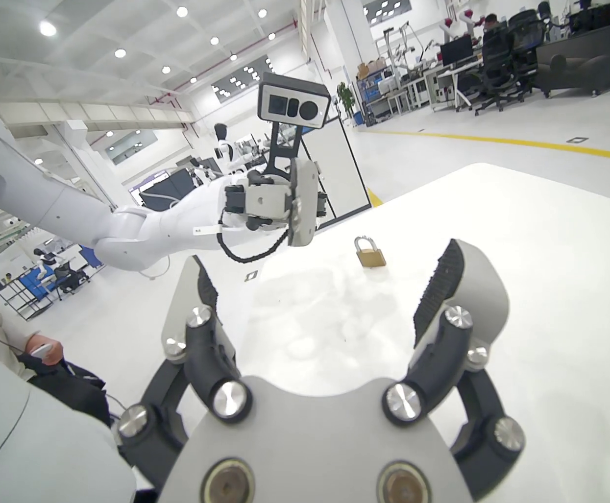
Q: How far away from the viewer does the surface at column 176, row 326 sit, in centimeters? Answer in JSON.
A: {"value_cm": 9}
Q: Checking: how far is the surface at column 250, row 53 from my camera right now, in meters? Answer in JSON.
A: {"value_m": 5.62}
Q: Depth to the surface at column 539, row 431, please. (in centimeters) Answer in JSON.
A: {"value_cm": 16}
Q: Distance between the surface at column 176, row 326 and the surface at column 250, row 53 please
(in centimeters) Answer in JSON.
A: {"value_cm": 768}
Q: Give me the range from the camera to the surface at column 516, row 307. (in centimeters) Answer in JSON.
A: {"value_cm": 24}
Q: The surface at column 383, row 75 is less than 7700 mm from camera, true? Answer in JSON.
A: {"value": true}
